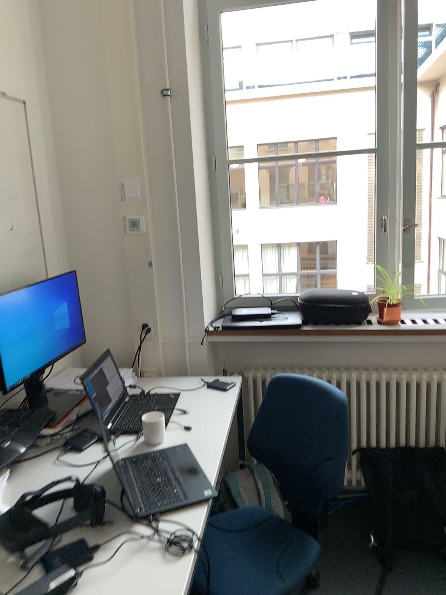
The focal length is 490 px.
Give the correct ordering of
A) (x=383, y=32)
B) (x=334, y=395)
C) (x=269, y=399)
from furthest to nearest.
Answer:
(x=383, y=32) → (x=269, y=399) → (x=334, y=395)

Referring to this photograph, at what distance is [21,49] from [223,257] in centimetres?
131

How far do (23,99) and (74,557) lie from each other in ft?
5.70

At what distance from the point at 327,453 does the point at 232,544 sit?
1.46 feet

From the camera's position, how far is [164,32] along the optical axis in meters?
2.18

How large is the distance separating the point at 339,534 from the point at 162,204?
69.4 inches

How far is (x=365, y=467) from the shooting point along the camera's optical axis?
7.97 ft

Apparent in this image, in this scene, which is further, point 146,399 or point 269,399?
point 146,399

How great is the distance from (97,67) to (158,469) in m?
1.76

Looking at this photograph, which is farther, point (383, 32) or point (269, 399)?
point (383, 32)

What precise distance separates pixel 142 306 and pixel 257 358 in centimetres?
64

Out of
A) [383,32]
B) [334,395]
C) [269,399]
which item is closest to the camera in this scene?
[334,395]

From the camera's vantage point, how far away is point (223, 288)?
265 centimetres

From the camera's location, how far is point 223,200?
2549 millimetres

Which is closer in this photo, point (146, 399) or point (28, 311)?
point (28, 311)

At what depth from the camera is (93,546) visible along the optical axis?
1217 mm

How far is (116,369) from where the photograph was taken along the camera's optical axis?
7.60 ft

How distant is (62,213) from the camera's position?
238cm

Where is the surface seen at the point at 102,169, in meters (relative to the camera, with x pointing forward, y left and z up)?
(2.33, 0.56, 0.57)

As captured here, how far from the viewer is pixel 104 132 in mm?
2279

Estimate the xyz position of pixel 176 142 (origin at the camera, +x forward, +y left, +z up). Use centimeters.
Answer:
(226, 21, 68)

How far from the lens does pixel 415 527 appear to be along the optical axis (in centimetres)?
221

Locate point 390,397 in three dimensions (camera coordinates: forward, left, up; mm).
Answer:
(2395, -815, -516)
